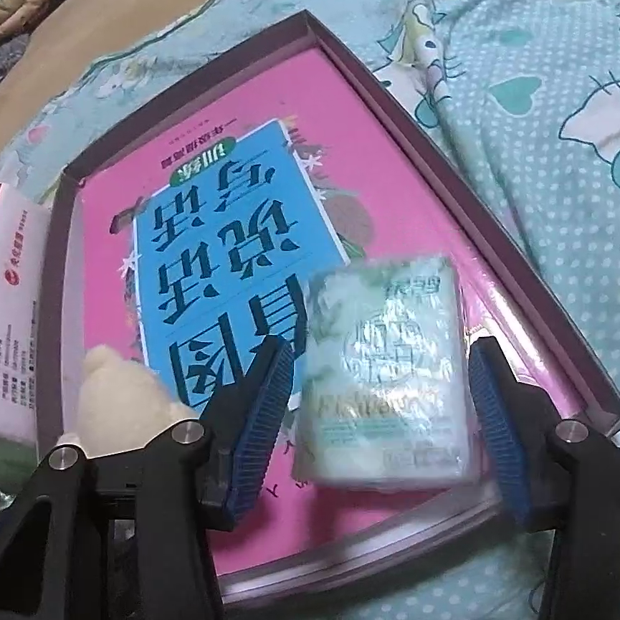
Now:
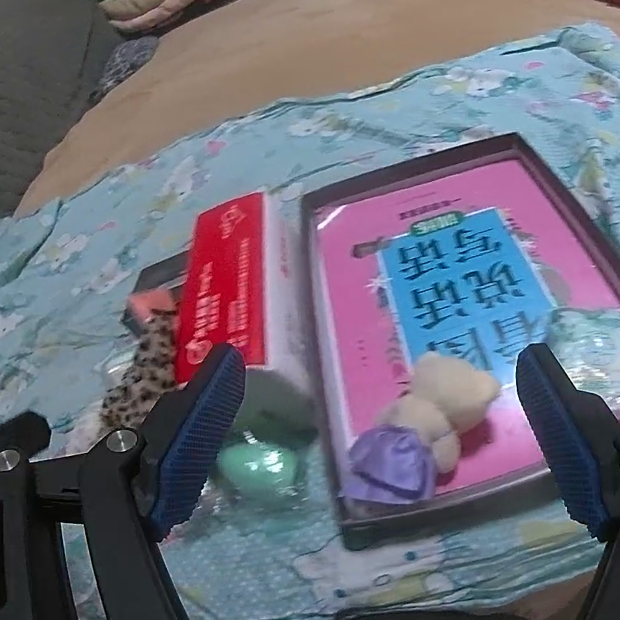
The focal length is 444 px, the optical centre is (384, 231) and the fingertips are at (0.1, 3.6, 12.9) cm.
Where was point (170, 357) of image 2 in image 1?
out of view
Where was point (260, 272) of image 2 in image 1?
out of view
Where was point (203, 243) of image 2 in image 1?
out of view
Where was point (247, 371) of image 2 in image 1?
out of view
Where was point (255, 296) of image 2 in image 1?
out of view
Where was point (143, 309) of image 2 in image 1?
out of view
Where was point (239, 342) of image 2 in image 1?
out of view
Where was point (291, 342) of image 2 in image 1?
[2, 375]
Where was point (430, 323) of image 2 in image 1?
[173, 314]
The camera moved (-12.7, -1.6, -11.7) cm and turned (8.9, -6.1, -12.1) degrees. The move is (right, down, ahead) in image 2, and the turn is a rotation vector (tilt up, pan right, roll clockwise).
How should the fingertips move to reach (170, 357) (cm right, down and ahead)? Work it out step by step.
Same point in image 1: out of view, so can't triangulate
Estimated depth ~ 24.0 cm
Right of the camera ~ -13.0 cm
Down from the camera ~ 7.7 cm
From the fingertips = (right, down, depth) - fingertips = (-13.0, 7.7, 24.0) - (0.1, 3.6, 12.9) = (-13.1, 4.1, 11.1) cm
Would closing now pinch that exact spot? no
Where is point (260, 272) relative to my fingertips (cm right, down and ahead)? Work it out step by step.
Same point in image 1: out of view, so can't triangulate
Estimated depth ~ 29.5 cm
Right of the camera ~ -8.5 cm
Down from the camera ~ 2.8 cm
From the fingertips = (right, down, depth) - fingertips = (-8.5, 2.8, 29.5) - (0.1, 3.6, 12.9) = (-8.6, -0.8, 16.6) cm
Would closing now pinch that exact spot? no
